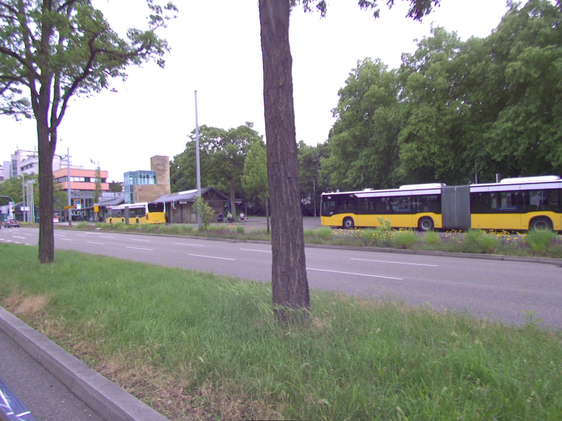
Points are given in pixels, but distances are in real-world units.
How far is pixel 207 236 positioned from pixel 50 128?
580 inches

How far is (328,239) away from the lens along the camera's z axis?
17860mm

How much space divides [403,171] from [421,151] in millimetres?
3209

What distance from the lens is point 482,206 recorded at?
22.6m

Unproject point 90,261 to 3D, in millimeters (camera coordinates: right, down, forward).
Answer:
(-5816, 1528, 10559)

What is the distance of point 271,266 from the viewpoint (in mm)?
10635

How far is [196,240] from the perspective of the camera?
23898mm

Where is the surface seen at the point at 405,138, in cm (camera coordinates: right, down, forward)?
(896, -509, 2550)

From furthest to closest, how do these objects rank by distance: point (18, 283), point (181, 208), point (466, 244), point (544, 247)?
1. point (181, 208)
2. point (466, 244)
3. point (544, 247)
4. point (18, 283)

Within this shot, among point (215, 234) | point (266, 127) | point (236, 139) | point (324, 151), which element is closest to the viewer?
point (266, 127)

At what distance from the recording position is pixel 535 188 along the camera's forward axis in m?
18.9

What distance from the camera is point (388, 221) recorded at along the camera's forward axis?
1634cm

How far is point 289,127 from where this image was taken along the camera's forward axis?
4.06m

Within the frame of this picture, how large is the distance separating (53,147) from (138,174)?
53.4m

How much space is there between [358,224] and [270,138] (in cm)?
2316

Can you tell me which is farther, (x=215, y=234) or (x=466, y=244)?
(x=215, y=234)

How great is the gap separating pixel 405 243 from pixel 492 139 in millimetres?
15569

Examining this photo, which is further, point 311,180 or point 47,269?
point 311,180

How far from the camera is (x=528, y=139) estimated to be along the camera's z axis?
21.2 meters

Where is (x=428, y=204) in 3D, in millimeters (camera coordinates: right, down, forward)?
(10507, -427, 25238)

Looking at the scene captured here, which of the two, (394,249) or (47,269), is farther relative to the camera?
(394,249)

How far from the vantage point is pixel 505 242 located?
12545 millimetres

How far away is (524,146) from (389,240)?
486 inches
